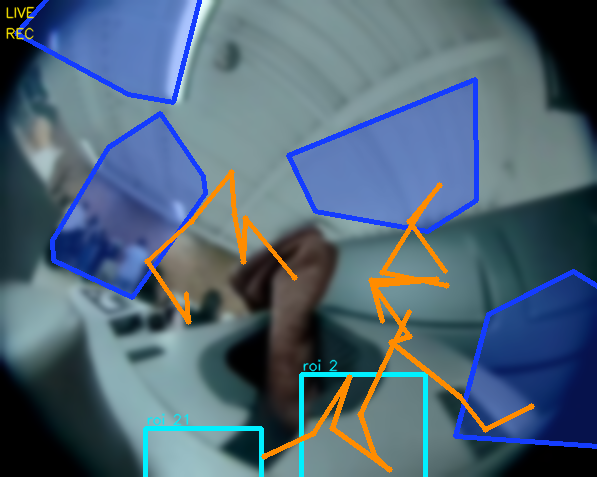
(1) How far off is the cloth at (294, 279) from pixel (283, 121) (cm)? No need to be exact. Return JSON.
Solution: {"answer_cm": 142}
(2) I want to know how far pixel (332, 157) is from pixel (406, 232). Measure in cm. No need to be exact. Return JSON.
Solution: {"answer_cm": 137}
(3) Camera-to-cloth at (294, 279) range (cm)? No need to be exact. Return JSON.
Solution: {"answer_cm": 9}
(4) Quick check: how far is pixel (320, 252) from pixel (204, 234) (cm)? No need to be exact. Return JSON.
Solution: {"answer_cm": 459}
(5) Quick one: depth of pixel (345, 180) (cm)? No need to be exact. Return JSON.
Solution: {"answer_cm": 145}
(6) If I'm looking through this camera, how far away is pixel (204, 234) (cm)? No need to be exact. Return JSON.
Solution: {"answer_cm": 373}
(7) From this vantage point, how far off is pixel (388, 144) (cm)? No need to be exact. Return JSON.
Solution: {"answer_cm": 95}
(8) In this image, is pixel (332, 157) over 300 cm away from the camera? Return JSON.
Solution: {"answer": false}
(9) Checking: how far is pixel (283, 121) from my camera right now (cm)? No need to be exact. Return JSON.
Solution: {"answer_cm": 103}
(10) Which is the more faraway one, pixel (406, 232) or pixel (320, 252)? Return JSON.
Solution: {"answer": "pixel (406, 232)"}
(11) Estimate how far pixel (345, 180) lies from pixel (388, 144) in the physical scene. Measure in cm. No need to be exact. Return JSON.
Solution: {"answer_cm": 58}
